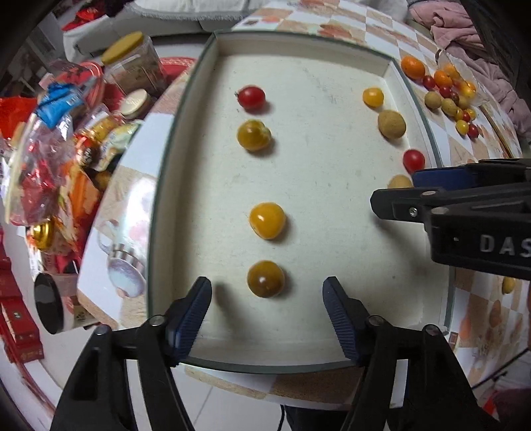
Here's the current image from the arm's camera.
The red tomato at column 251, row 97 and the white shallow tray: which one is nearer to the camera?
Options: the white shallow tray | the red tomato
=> the white shallow tray
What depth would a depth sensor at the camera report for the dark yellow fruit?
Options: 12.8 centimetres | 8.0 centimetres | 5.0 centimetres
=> 12.8 centimetres
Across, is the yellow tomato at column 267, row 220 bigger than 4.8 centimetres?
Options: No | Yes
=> No
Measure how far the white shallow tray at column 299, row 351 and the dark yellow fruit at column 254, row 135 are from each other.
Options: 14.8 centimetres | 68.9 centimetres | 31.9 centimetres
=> 14.8 centimetres
